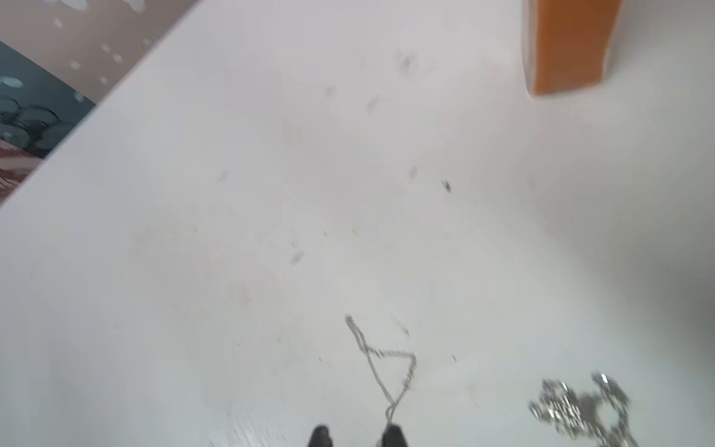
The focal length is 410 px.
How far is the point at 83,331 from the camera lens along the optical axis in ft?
1.081

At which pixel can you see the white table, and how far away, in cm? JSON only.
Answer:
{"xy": [217, 169], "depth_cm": 33.2}

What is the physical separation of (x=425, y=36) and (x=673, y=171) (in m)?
0.178

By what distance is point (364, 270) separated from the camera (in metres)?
0.263

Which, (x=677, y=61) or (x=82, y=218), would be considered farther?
(x=82, y=218)

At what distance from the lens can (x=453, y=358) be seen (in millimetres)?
229

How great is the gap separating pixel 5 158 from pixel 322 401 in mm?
455

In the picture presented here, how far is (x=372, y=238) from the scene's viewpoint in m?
0.267

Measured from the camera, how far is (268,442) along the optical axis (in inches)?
9.88

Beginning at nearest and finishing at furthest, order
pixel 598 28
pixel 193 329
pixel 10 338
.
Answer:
pixel 598 28 → pixel 193 329 → pixel 10 338

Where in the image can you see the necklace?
[384,367]

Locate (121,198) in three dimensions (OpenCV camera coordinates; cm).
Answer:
(-21.0, -2.1, 36.3)

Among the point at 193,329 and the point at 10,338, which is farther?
the point at 10,338

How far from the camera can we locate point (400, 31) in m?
0.311

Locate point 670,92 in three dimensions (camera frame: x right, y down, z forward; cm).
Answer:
(17.8, -7.0, 23.1)

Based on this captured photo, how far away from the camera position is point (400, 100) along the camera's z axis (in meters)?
0.292

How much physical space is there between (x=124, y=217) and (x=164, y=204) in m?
0.045

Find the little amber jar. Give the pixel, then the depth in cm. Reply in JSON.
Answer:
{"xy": [573, 10], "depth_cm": 19.0}

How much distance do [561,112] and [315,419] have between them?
22.8 cm

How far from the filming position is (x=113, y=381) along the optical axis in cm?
30.4
